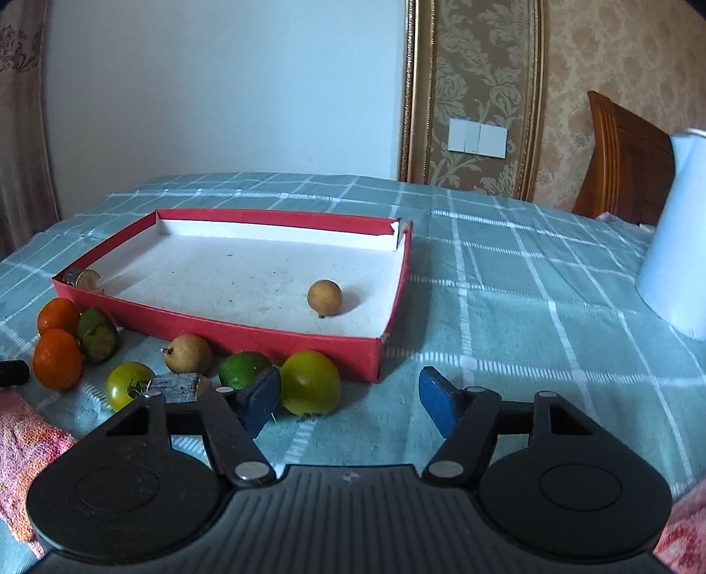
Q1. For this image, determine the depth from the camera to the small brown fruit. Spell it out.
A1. twenty-four centimetres

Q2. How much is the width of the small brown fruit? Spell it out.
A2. three centimetres

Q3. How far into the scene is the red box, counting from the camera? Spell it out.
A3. eighteen centimetres

